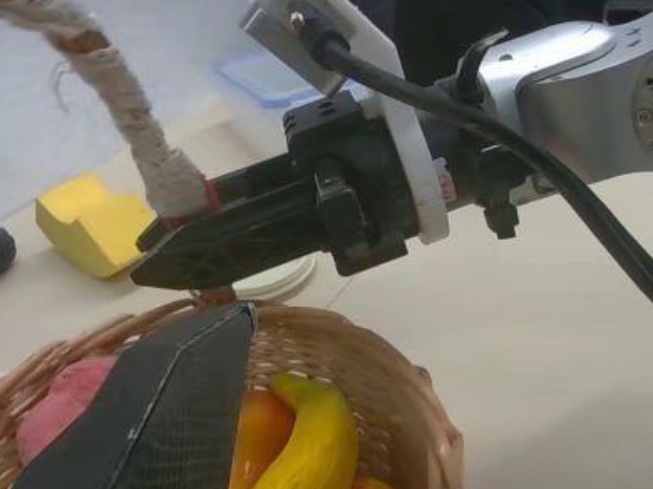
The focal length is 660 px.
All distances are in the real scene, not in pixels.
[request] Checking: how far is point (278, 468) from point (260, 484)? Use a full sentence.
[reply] The real-world distance between point (278, 468) and point (260, 484) is approximately 0.9 centimeters.
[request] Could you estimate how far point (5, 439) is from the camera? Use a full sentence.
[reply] Relative to the camera, point (5, 439) sits at a depth of 27.1 centimeters.
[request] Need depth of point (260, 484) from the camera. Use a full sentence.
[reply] The distance from the camera to point (260, 484) is 24.7 centimeters.
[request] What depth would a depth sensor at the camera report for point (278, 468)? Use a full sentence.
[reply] The camera's distance to point (278, 468) comes out to 25.3 centimeters.
